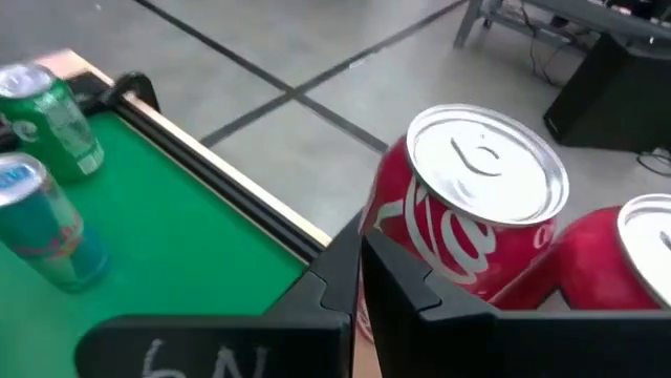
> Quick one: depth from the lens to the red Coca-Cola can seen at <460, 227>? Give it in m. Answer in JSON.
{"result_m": 0.100}
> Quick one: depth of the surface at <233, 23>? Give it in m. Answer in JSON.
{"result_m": 2.380}
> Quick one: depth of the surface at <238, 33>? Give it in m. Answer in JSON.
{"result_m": 2.305}
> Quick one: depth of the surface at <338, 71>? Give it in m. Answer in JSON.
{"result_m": 2.153}
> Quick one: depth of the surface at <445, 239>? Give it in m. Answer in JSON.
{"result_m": 0.103}
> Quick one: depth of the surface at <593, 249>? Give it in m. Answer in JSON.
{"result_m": 0.105}
